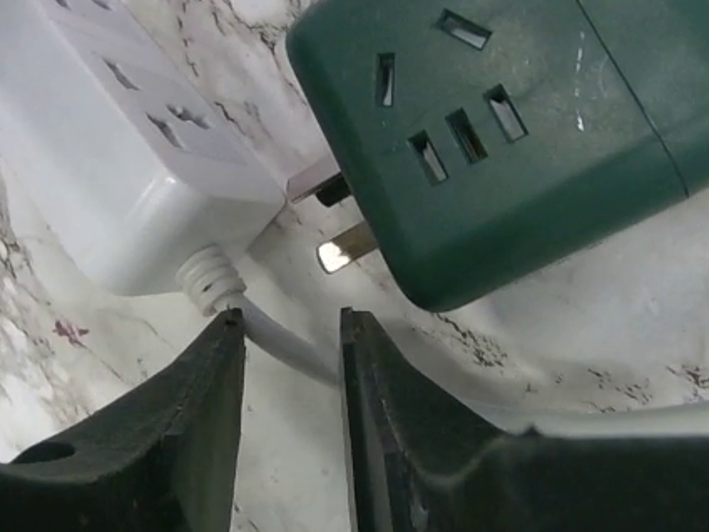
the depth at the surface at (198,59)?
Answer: 182 mm from the camera.
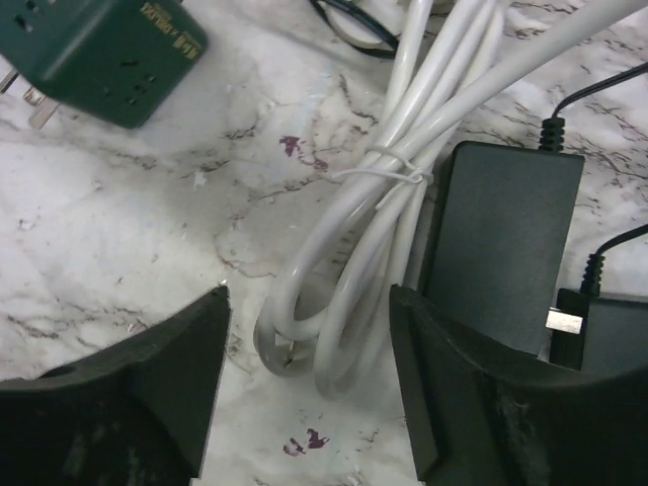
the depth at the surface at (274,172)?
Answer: 181 mm from the camera.
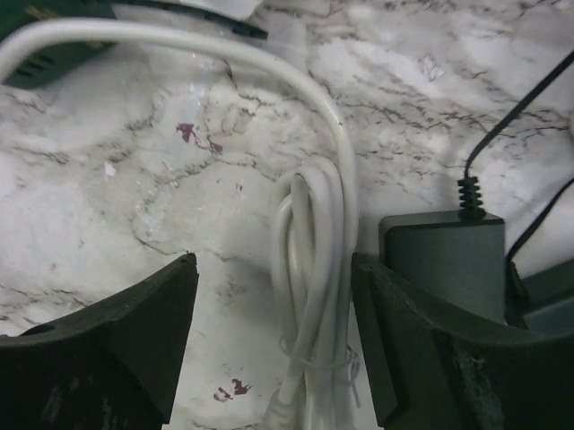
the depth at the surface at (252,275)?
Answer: 177 mm from the camera.
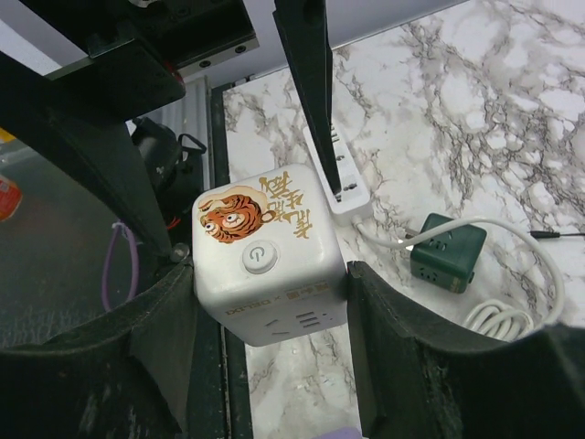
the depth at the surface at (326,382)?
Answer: 369 mm from the camera.
